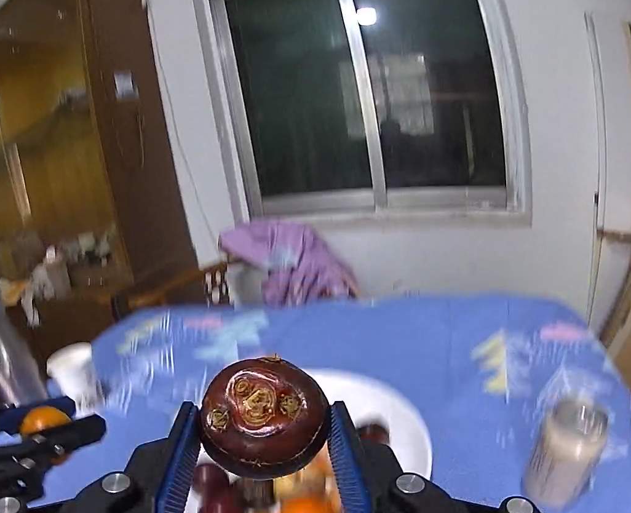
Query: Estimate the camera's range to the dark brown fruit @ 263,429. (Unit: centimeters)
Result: 10 cm.
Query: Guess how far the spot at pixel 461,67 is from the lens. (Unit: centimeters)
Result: 128 cm.
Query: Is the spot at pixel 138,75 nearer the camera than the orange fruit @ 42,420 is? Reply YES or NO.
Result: NO.
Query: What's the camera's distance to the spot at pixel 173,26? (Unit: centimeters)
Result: 131 cm.
